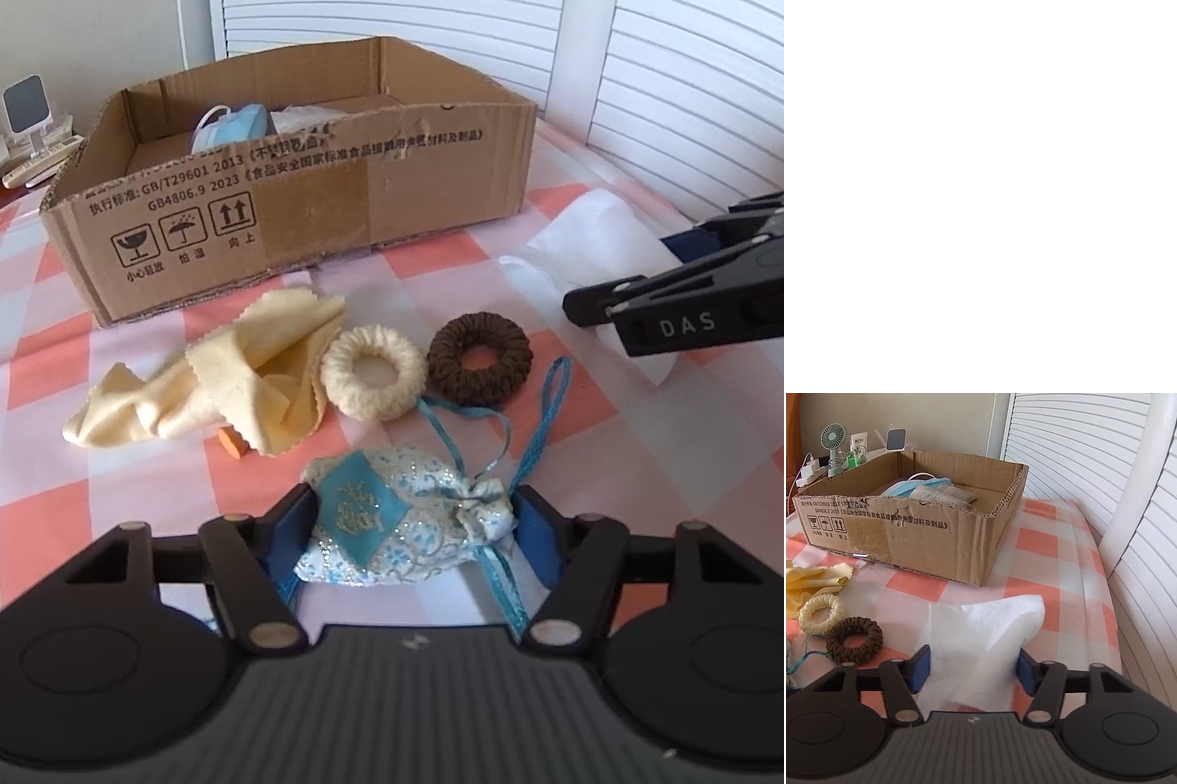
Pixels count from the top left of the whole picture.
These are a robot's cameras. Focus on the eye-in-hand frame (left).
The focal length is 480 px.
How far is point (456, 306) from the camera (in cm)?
23.2
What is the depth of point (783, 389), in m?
0.20
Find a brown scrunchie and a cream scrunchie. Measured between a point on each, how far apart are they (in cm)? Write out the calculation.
Brown scrunchie: at (512, 359), depth ≈ 19.6 cm
Cream scrunchie: at (337, 384), depth ≈ 17.7 cm
Gap across the image ≈ 7.0 cm
Depth gap = 19.6 − 17.7 = 1.9 cm
Total distance = √(gap across the image² + depth gap²) = √(7.0² + 1.9²) = 7.3 cm
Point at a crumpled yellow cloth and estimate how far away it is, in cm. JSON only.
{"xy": [227, 372], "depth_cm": 15.6}
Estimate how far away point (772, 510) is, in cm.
15.7
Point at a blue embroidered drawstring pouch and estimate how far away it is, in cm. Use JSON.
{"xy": [394, 526], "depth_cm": 13.3}
